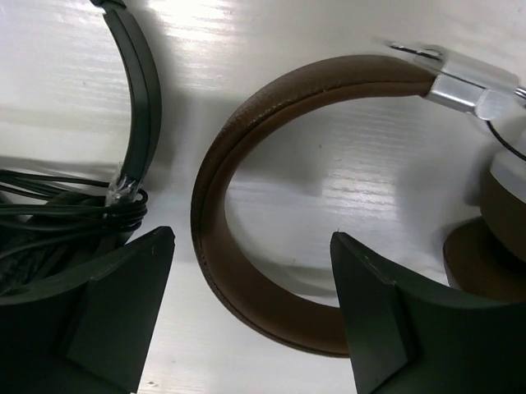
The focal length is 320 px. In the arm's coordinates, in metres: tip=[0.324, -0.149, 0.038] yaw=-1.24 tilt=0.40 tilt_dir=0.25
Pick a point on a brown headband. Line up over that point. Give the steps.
Brown headband: at (304, 324)
Where the gripper would land: (250, 209)
Offset right in the picture ≈ 0.030 m
Offset up in the picture ≈ -0.059 m
Picture right, in the arm's axes = (cos(yaw), sin(yaw)) = (cos(-1.24), sin(-1.24)) = (0.325, -0.946)
Picture up, in the arm's axes = (-sin(yaw), cos(yaw)) = (0.946, 0.325)
Move = offset right × picture right + offset up × picture up = 0.030 × (0.325, -0.946) + (-0.059) × (0.946, 0.325) = (-0.046, -0.048) m
Goal = tip + move = (0.324, -0.149) + (-0.046, -0.048) = (0.278, -0.197) m
Distance to move = √((-0.046)² + (-0.048)²) = 0.066 m
Lined up to begin with (within 0.02 m)? 0.066 ≥ 0.02, so no
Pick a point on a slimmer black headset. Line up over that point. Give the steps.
Slimmer black headset: at (79, 226)
Where the gripper would land: (250, 209)
Offset right in the picture ≈ -0.065 m
Offset up in the picture ≈ 0.017 m, ignoring height (the point only appears below the landing spot because of the viewpoint)
Picture right, in the arm's axes = (cos(yaw), sin(yaw)) = (cos(-1.24), sin(-1.24)) = (0.325, -0.946)
Picture up, in the arm's axes = (-sin(yaw), cos(yaw)) = (0.946, 0.325)
Move = offset right × picture right + offset up × picture up = -0.065 × (0.325, -0.946) + 0.017 × (0.946, 0.325) = (-0.005, 0.067) m
Goal = tip + move = (0.324, -0.149) + (-0.005, 0.067) = (0.319, -0.082) m
Distance to move = √((-0.005)² + 0.067²) = 0.067 m
Lined up to begin with (within 0.02 m)? 0.067 ≥ 0.02, so no
